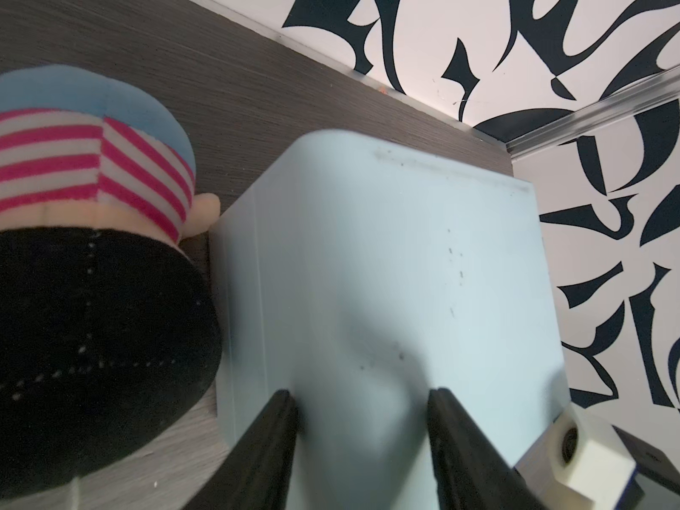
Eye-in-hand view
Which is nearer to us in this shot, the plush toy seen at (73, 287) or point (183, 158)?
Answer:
The plush toy seen at (73, 287).
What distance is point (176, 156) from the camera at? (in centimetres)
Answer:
About 15.6 cm.
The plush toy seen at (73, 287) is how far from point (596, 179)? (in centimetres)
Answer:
About 72.2 cm.
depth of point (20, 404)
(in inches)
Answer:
About 3.6 in.
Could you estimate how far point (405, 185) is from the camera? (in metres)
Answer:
About 0.104 m.
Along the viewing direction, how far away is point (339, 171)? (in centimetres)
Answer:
About 9.0 cm.
